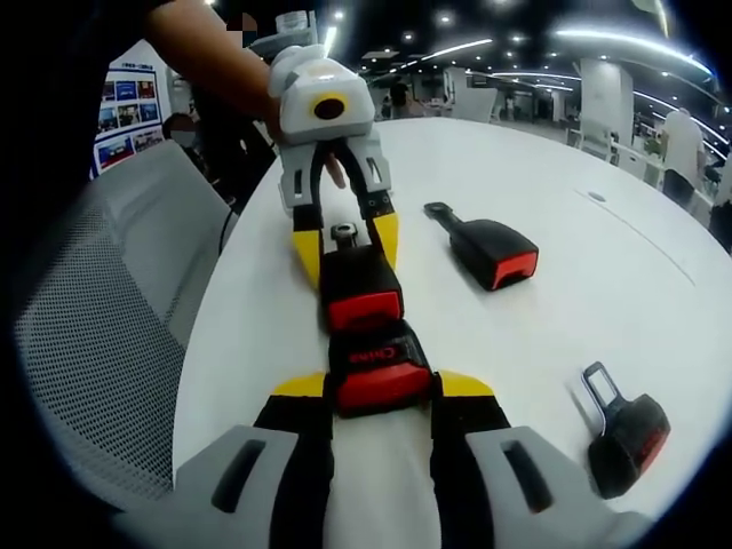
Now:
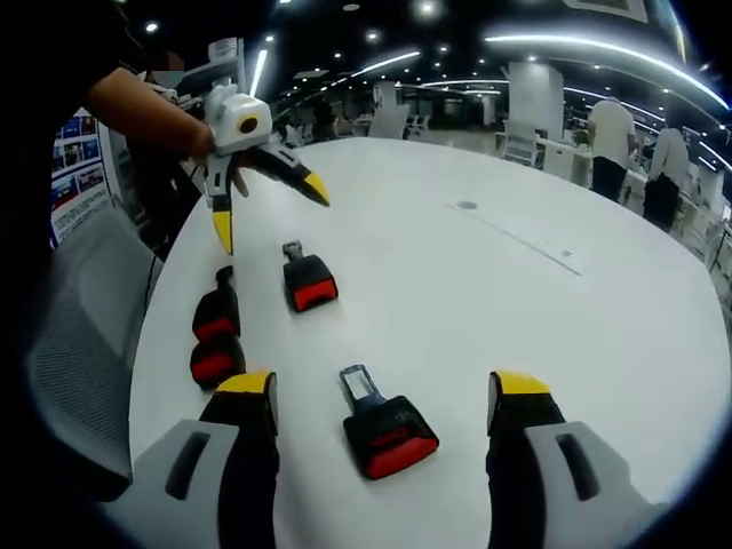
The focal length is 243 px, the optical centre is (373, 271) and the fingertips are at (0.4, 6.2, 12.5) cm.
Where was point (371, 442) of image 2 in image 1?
[641, 450]
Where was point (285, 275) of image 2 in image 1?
[459, 240]
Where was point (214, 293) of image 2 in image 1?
[337, 255]
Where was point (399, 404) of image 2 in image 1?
[649, 405]
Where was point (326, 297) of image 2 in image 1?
[521, 275]
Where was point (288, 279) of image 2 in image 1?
[480, 246]
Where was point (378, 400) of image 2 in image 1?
[622, 403]
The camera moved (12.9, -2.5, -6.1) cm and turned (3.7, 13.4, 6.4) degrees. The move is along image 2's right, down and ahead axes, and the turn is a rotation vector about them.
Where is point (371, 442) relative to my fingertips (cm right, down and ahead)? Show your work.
In image 1: (641, 450)
Lens distortion: too large to triangulate
Estimated depth ~ 11.8 cm
Right of the camera ~ -0.1 cm
Down from the camera ~ 10.2 cm
From the fingertips = (right, down, depth) - fingertips = (-0.1, 10.2, 11.8) - (0.4, 6.2, 12.5) = (-0.5, 4.0, -0.7) cm
Between the fingers? no
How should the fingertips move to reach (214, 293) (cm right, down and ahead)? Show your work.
In image 1: (337, 255)
Lens distortion: too large to triangulate
Estimated depth ~ 24.4 cm
Right of the camera ~ -19.0 cm
Down from the camera ~ 2.6 cm
From the fingertips = (right, down, depth) - fingertips = (-19.0, 2.6, 24.4) - (0.4, 6.2, 12.5) = (-19.4, -3.6, 11.9) cm
Between the fingers? no
